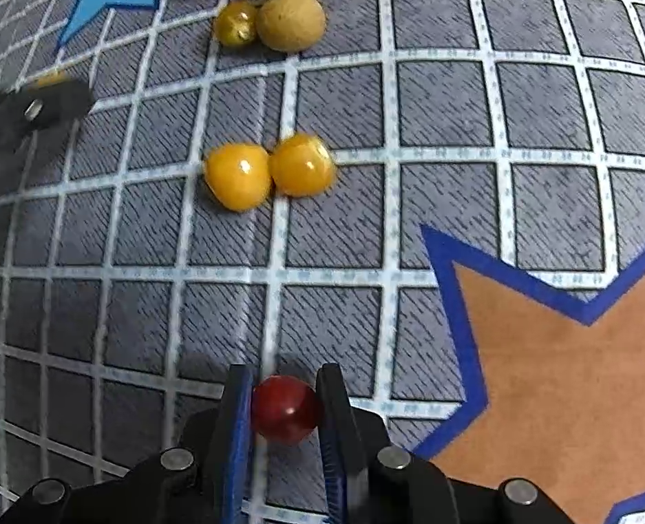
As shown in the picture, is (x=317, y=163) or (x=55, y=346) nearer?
(x=317, y=163)

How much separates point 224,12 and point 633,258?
7.32 inches

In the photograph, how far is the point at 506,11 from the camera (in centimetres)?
14.3

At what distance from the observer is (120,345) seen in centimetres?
15.8

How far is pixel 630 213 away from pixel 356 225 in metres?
0.10

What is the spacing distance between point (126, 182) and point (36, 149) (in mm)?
82

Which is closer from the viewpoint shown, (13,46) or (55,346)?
(55,346)

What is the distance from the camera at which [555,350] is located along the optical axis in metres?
0.12

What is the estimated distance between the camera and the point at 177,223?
160 millimetres

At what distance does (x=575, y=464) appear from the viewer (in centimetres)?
11.2

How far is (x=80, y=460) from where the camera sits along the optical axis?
15.5cm

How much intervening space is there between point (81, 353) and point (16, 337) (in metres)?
0.05

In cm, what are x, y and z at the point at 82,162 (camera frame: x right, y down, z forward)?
(-11.7, -5.0, 18.1)

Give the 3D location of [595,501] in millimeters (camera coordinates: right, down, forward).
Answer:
(97, 81, 107)

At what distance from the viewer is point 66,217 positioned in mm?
178

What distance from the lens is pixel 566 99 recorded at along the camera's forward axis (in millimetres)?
132

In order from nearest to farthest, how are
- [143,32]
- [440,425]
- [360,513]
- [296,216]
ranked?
[360,513], [440,425], [296,216], [143,32]

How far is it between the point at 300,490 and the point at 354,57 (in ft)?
0.54

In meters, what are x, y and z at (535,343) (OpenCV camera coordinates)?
(0.069, 0.026, 0.123)

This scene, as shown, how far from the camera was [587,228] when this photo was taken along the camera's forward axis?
0.409 ft

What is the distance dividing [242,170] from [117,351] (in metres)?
0.09

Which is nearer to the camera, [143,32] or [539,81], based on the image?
[539,81]

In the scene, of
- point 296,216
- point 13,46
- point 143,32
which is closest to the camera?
point 296,216
